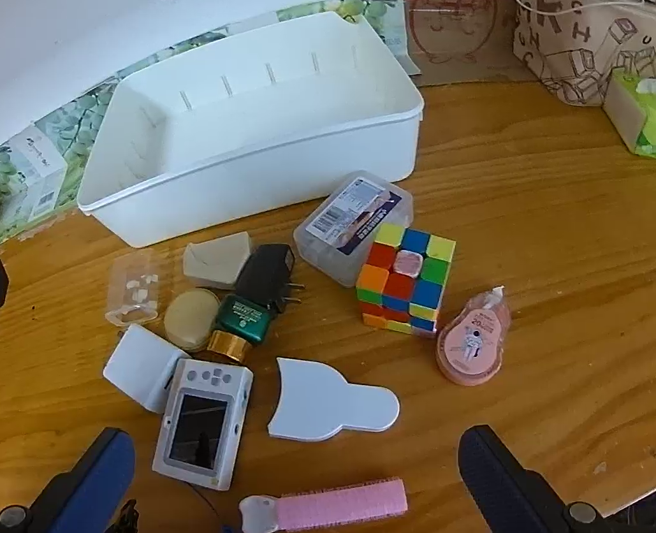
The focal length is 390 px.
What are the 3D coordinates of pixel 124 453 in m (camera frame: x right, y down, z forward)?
(-0.056, 0.051, 0.090)

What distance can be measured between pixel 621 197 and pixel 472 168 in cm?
16.4

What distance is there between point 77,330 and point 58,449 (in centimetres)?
11.9

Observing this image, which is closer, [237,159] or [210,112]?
[237,159]

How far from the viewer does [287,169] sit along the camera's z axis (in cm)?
30.7

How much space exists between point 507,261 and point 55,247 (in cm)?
48.5

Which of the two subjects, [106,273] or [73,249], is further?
[73,249]

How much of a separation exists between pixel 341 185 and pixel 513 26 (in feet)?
1.269

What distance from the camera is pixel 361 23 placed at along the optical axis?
0.396m

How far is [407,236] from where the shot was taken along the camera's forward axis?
0.839 ft

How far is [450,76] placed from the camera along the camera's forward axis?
431 millimetres

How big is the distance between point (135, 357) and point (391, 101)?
330 mm

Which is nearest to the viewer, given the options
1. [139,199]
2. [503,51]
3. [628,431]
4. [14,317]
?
[628,431]

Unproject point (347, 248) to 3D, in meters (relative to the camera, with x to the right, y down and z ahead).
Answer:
(0.014, -0.013, 0.283)

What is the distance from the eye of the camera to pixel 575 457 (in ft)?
0.685

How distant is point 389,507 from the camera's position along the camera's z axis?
19.8cm

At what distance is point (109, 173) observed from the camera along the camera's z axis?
0.354 meters

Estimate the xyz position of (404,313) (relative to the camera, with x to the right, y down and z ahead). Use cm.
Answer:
(4.9, 2.9, 24.6)

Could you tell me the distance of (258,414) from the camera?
0.261 meters

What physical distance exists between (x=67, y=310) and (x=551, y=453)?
450mm

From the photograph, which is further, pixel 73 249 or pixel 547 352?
pixel 73 249

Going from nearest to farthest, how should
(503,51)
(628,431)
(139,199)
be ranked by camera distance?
1. (628,431)
2. (139,199)
3. (503,51)

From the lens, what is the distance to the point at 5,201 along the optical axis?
0.490 metres
